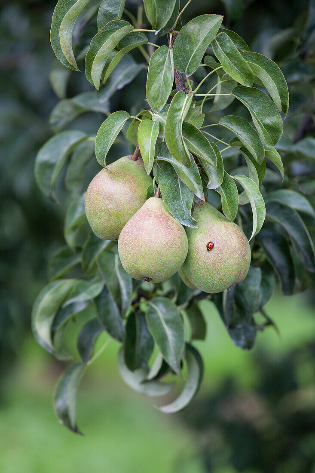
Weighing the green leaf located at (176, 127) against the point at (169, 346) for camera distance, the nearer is the green leaf located at (176, 127).
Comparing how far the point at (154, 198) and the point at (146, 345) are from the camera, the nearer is the point at (154, 198).
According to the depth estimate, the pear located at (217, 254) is fifty-one centimetres from the camera.
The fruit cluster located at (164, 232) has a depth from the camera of fifty centimetres.
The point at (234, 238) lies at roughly fifty-two centimetres from the camera.
